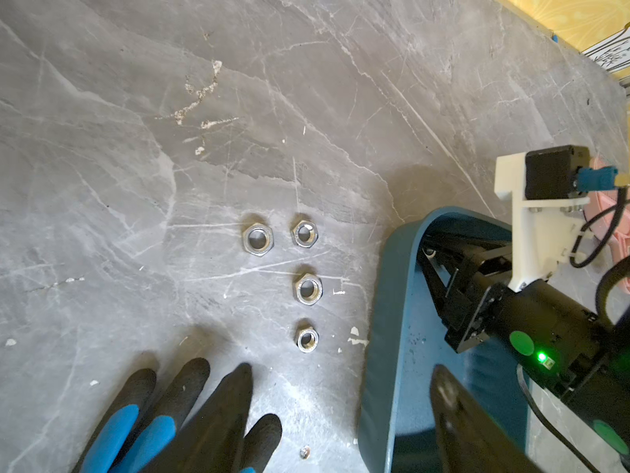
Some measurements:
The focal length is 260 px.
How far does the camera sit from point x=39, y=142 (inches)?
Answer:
It's roughly 7.2 in from the lens.
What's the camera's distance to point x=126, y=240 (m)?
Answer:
0.198 m.
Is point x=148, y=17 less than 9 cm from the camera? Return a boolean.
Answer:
False
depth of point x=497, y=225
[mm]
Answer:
234 mm from the camera.
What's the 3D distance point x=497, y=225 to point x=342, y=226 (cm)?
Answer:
14.5 cm
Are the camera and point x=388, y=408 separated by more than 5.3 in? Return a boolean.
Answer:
True
